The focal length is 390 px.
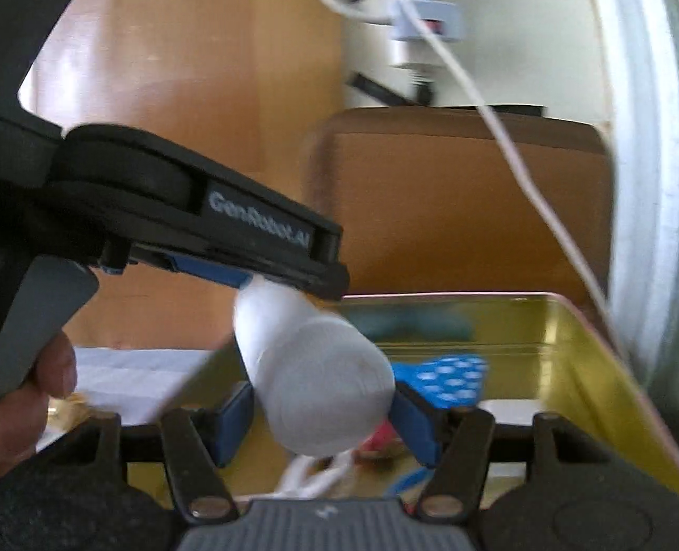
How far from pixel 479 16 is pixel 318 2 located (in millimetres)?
185

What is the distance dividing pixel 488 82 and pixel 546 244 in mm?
198

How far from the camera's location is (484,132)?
38.0cm

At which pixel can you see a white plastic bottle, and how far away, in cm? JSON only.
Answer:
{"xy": [316, 373], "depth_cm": 11.1}

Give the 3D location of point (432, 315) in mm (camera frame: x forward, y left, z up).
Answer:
(389, -95, -39)

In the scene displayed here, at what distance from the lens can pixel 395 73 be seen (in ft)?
1.25

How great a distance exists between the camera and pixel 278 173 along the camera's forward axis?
41.2 centimetres

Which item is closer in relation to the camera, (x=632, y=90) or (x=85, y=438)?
(x=85, y=438)

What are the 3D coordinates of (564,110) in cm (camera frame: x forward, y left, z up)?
(39.0, -27.2, 20.4)

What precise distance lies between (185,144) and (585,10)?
1.746 feet

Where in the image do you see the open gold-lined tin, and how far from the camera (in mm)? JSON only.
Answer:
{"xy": [590, 357], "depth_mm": 261}

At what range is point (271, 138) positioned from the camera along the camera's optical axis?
1.304ft

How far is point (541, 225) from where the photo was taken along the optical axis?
40.5 cm

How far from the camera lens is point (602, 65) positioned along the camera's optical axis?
1.198 ft

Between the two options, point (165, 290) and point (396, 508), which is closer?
point (396, 508)

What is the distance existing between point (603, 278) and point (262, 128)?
1.487ft

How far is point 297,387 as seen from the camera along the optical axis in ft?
0.36

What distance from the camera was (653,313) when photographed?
39.1cm

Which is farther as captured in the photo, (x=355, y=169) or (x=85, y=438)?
(x=355, y=169)
